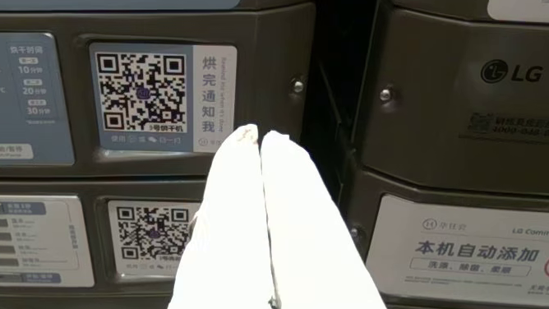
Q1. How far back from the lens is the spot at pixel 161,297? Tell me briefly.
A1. About 498 mm from the camera.

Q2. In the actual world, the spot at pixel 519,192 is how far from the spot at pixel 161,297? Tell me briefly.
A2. About 319 mm, straight-line.

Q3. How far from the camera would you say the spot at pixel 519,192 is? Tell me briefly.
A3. About 438 mm from the camera.

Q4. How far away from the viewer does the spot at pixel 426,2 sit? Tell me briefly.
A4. Roughly 370 mm.

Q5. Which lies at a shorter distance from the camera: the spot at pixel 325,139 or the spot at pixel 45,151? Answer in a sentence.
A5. The spot at pixel 45,151 is closer to the camera.

